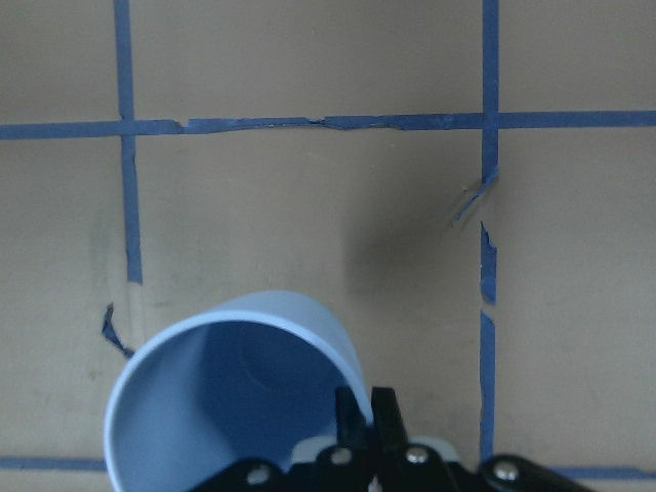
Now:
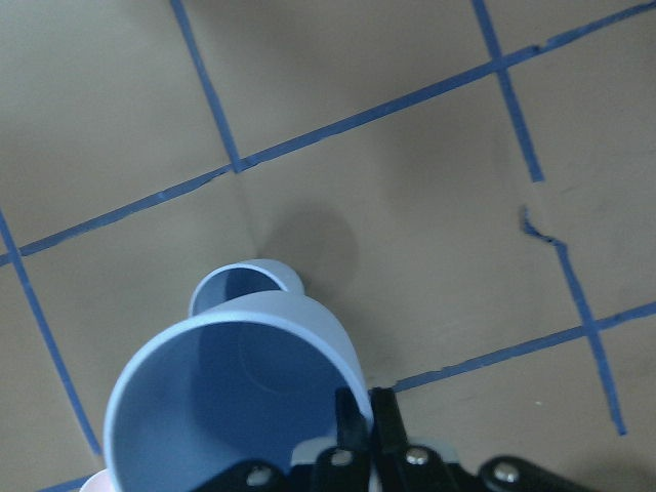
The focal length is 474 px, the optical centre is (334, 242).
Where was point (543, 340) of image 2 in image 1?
[93, 465]
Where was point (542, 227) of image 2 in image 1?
[128, 337]
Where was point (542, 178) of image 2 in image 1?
[140, 280]
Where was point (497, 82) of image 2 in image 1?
[119, 149]
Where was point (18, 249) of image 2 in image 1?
out of view
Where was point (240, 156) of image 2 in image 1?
out of view
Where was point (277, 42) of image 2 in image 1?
out of view
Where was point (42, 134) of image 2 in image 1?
out of view
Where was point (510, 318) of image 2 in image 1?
[63, 427]
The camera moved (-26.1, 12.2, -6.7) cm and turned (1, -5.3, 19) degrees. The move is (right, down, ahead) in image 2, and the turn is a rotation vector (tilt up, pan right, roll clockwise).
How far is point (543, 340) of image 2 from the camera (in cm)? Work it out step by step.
Same point in image 1: (93, 465)
Lens distortion: small
With the camera's turn undone = (93, 465) rotated by (-1, 5.3, -19) degrees = (226, 525)
Disparity in x = 226 - 543 = -317 px
Pixels from centre = 226 - 334 = -108 px
Depth = (focal length · move right - pixels from centre · move ahead) / disparity = (474 · (-26.1) - (-108) · (-6.7)) / (-317) = (-12371.4 - 723.6) / (-317) = -13095 / (-317) = 41.3 cm
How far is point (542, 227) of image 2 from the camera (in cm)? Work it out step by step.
Same point in image 1: (128, 337)
Lens distortion: small
With the camera's turn undone = (128, 337) rotated by (-1, 5.3, -19) degrees = (218, 396)
Disparity in x = 218 - 542 = -324 px
Pixels from centre = 218 - 334 = -116 px
Depth = (focal length · move right - pixels from centre · move ahead) / disparity = (474 · (-26.1) - (-116) · (-6.7)) / (-324) = (-12371.4 - 777.2) / (-324) = -13148.6 / (-324) = 40.6 cm
